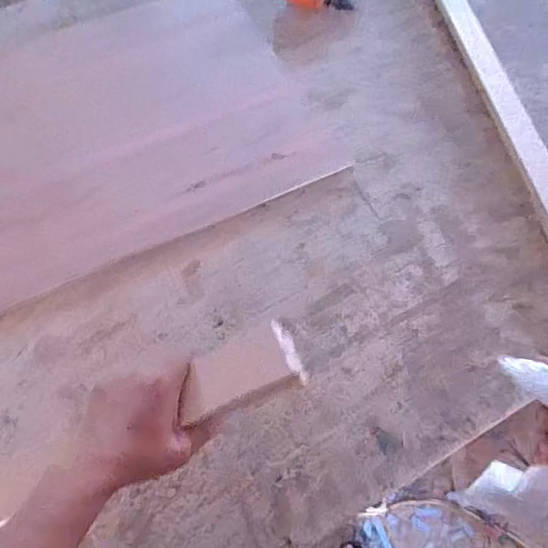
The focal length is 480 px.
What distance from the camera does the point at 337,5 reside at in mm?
1003

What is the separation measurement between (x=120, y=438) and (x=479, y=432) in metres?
0.46

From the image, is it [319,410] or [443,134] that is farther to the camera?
[443,134]

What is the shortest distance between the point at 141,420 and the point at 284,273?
1.187 feet

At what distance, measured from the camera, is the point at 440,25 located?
970mm

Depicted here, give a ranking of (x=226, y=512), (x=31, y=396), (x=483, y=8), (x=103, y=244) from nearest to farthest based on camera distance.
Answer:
(x=226, y=512), (x=31, y=396), (x=103, y=244), (x=483, y=8)

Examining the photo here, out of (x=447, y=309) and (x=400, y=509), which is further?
(x=400, y=509)

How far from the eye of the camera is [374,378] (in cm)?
67.1

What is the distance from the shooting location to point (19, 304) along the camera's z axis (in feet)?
2.31

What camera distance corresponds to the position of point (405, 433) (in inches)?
25.20

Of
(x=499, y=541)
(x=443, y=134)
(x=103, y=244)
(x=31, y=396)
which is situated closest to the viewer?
(x=31, y=396)

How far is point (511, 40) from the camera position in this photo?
0.96m

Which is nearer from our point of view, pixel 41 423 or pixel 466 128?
pixel 41 423

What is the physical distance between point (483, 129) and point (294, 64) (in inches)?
15.16

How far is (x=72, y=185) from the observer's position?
0.79 meters

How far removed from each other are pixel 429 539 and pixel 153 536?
0.95 meters

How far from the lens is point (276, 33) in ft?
3.21

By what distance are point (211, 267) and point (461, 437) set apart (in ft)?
1.39

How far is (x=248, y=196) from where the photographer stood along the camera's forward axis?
31.47 inches

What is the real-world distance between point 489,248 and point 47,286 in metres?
0.68

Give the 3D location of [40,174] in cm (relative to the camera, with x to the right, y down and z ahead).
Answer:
(-39.3, -16.8, 80.0)

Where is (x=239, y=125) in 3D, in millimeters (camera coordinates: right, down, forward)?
(-63, -271, 860)

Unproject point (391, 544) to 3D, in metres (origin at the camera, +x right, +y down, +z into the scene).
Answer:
(0.301, 0.692, 1.253)
